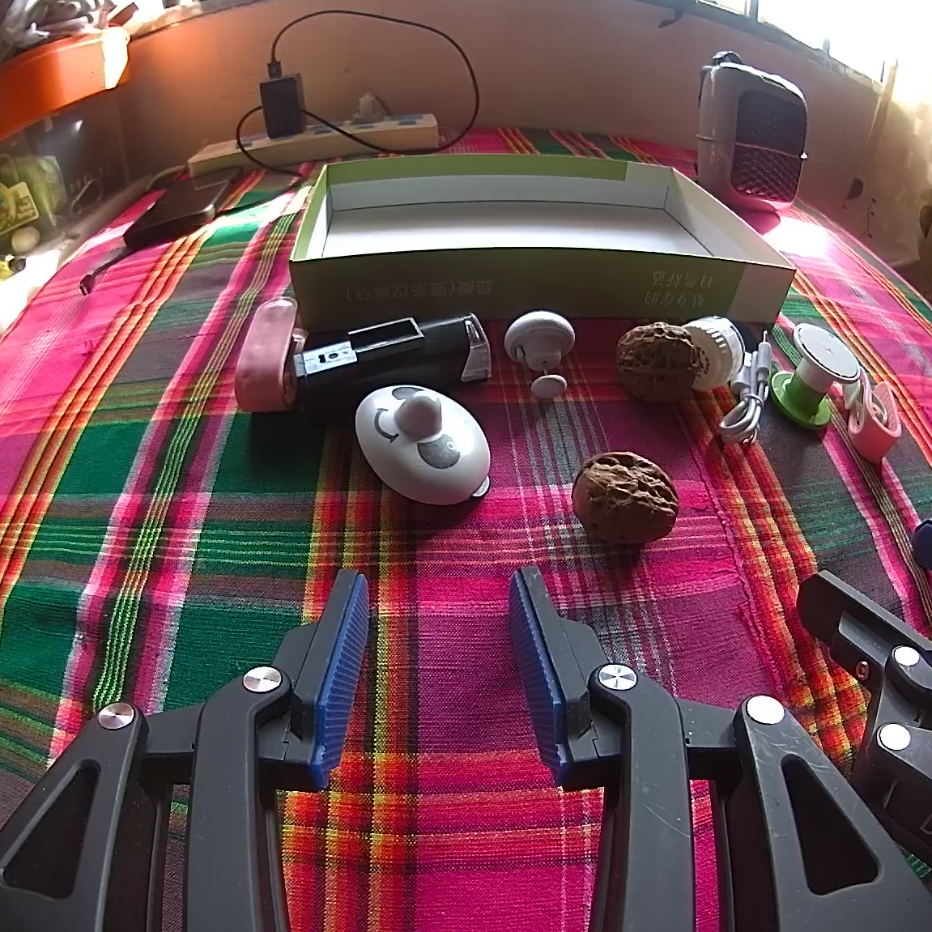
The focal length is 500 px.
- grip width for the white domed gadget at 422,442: 1.5 inches
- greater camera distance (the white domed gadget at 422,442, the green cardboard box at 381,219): the green cardboard box
